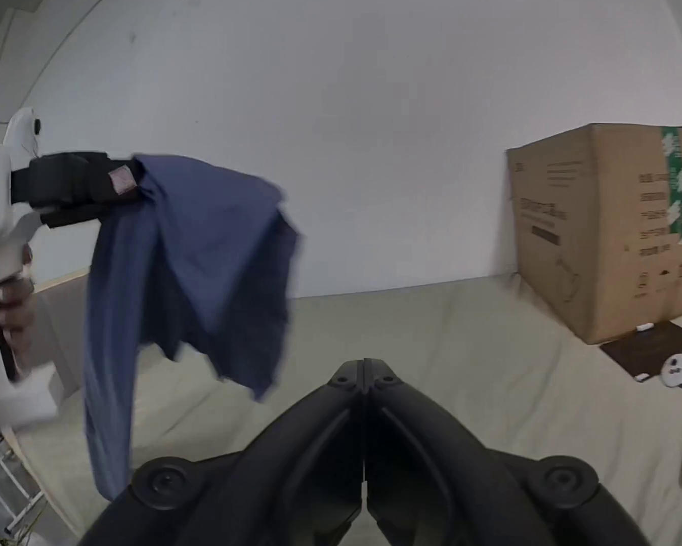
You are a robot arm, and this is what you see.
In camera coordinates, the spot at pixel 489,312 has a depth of 0.782 meters.
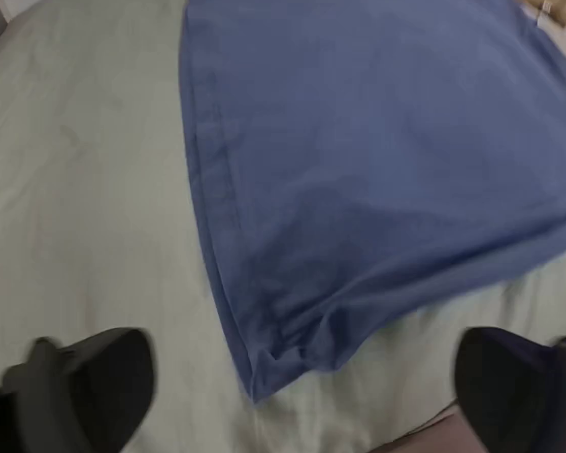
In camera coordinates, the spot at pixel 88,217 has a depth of 0.175 meters.
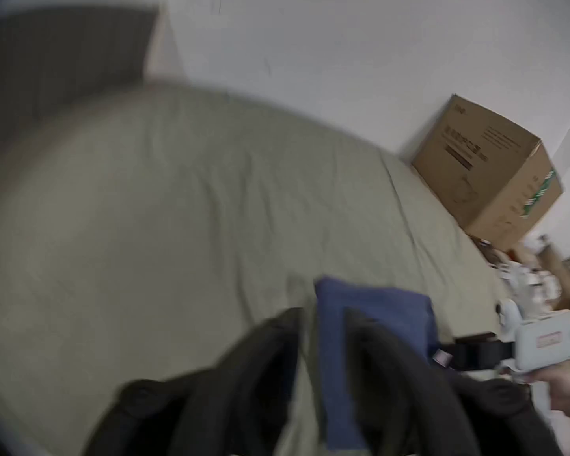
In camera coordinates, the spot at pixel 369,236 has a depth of 0.410 meters.
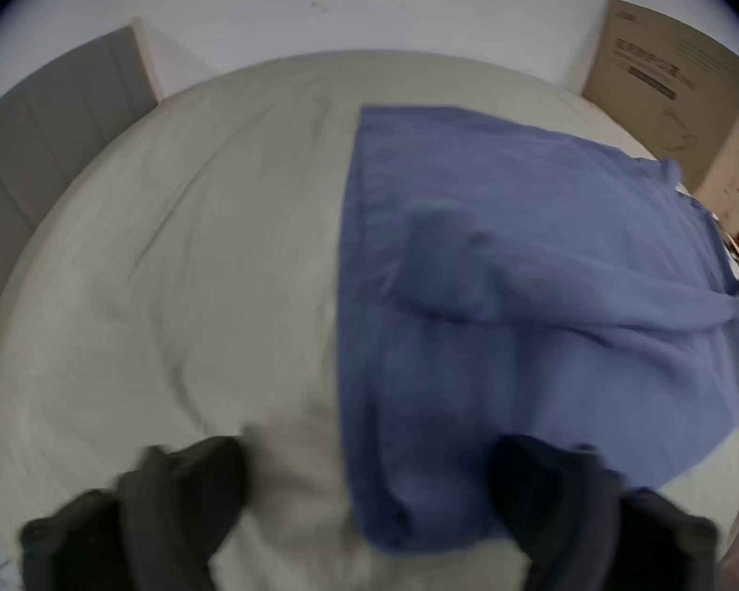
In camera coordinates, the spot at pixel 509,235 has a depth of 0.129 meters.
